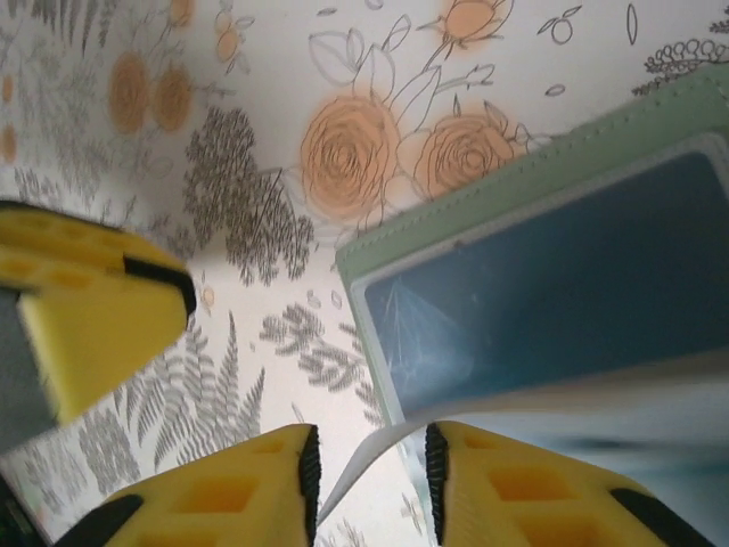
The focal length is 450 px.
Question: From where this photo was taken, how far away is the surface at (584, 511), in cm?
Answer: 5.8 cm

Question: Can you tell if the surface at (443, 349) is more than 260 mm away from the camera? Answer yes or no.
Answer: no

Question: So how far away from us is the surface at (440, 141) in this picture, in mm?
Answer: 125 mm

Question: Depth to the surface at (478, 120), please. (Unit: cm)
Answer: 11.8 cm

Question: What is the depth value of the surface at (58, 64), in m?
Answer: 0.267 m

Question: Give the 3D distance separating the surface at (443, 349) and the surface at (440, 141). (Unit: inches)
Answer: 2.3 in

